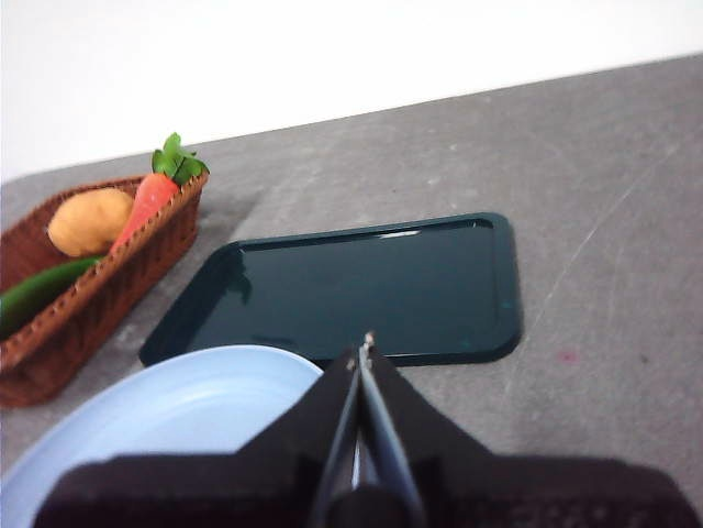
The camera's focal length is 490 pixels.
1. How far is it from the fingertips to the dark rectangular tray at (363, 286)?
24.7 cm.
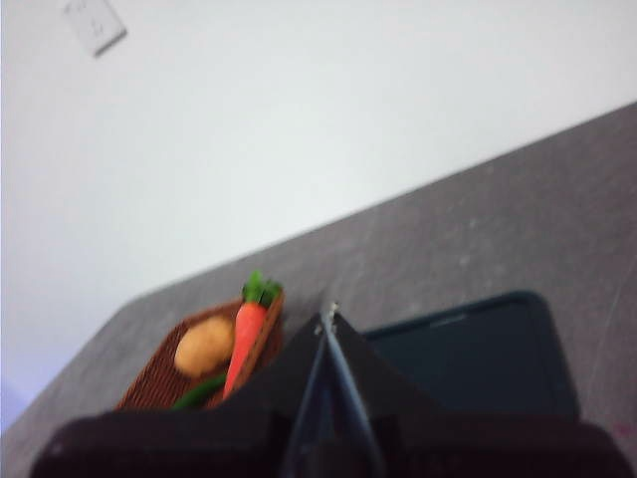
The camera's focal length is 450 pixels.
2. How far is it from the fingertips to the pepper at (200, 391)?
44.8 cm.
